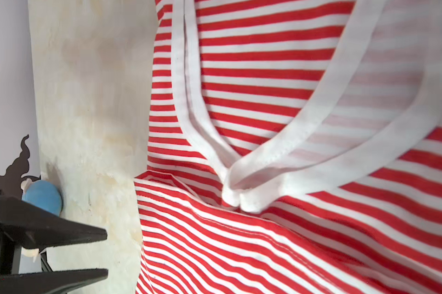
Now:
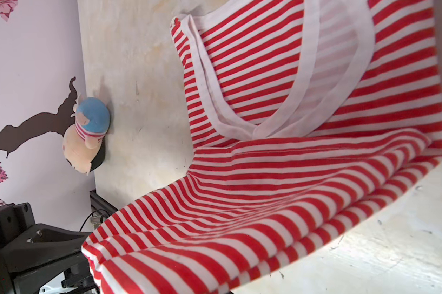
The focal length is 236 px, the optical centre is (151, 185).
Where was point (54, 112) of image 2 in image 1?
[1, 173]
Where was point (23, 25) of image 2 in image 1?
out of view
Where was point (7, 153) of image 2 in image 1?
out of view
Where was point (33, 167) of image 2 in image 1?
out of view
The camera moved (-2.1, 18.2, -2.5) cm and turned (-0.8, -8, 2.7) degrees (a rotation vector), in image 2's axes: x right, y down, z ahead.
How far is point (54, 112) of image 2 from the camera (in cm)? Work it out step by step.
Match in image 1: (1, 173)
Lens distortion: small, but non-square pixels can throw off triangulation
Depth by eye: about 69.6 cm
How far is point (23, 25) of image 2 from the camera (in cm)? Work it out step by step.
Match in image 1: out of view, so can't triangulate
Depth by eye: about 61.7 cm
